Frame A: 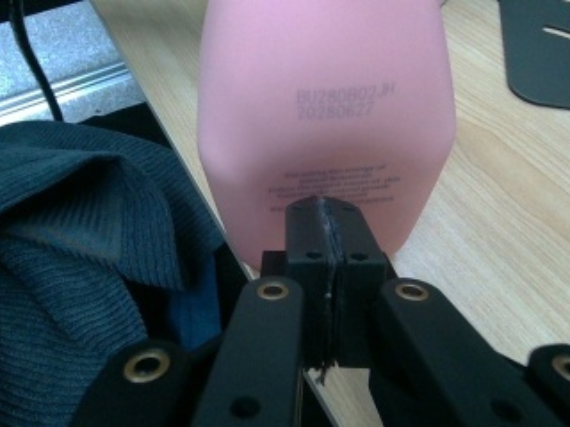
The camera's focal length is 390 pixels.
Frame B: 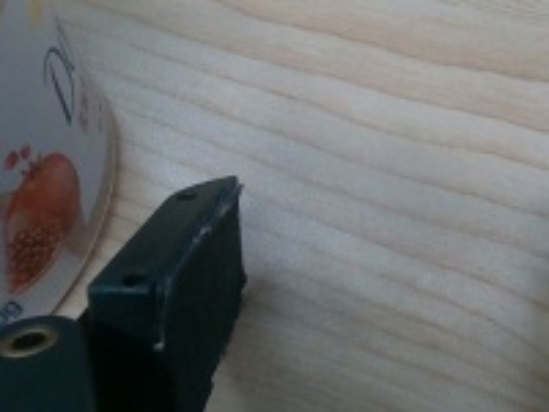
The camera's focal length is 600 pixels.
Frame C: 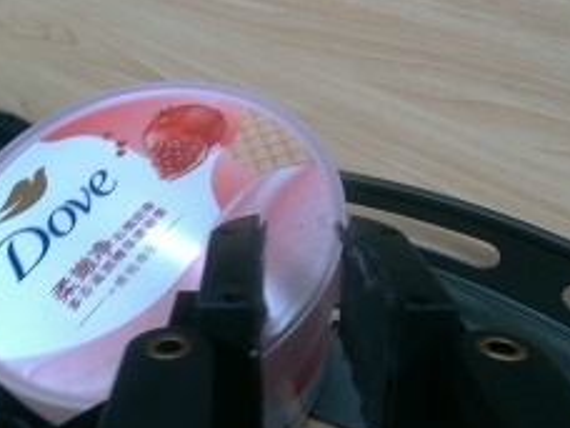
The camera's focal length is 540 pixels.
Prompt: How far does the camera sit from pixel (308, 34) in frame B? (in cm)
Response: 14.0

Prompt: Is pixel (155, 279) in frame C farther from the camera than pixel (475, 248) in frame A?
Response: nope

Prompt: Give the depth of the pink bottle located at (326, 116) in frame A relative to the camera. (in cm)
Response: 10.3

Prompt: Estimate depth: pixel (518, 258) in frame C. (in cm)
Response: 17.2

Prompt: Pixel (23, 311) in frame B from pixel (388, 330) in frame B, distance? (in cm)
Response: 5.9

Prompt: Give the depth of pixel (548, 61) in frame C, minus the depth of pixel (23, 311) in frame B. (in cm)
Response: 17.6

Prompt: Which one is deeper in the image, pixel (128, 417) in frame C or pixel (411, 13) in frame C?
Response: pixel (411, 13) in frame C

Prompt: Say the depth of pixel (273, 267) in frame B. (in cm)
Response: 11.3

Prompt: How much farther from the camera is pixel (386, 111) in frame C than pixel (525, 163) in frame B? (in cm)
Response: 14.0

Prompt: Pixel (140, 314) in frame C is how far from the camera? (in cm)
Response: 11.1

